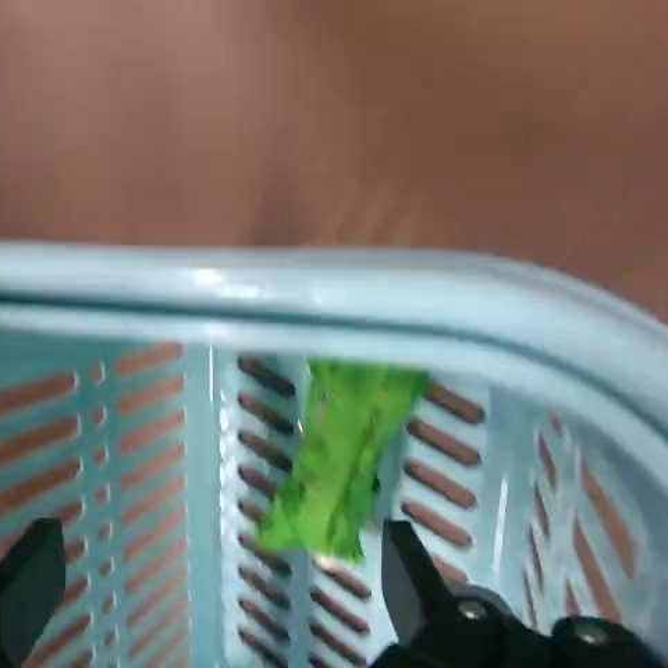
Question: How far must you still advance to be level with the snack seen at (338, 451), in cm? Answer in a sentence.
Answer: Looking down the gripper's axis, the fingertips are behind the snack seen at (338, 451) by 9.4 centimetres.

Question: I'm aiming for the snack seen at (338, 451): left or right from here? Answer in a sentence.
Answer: To line up with the snack seen at (338, 451), the gripper must shift right.

